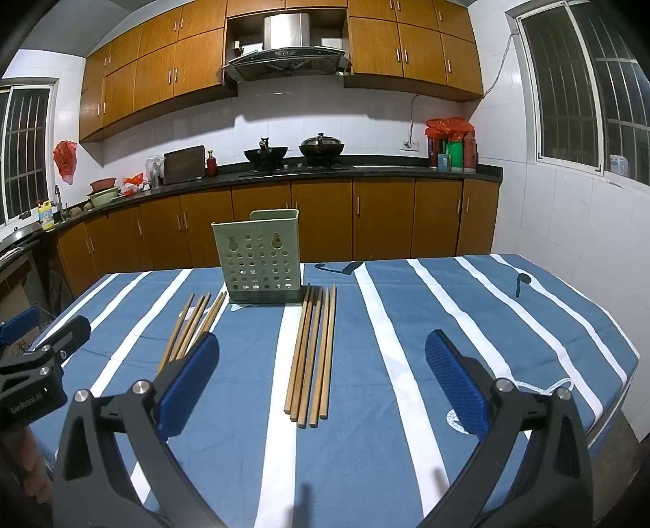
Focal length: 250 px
camera depth of pixel (349, 305) (centimeters): 39.9
pixel (384, 456) distance from viewpoint (centimeters): 16.8
pixel (205, 114) depth from viewpoint (centimeters): 168.0
measured depth of pixel (449, 315) (centimeters): 35.7
camera-to-pixel (467, 205) distance (centimeters): 154.0
pixel (432, 294) depth (from camera) (centimeters): 41.9
pixel (205, 446) range from camera (centimeters): 17.1
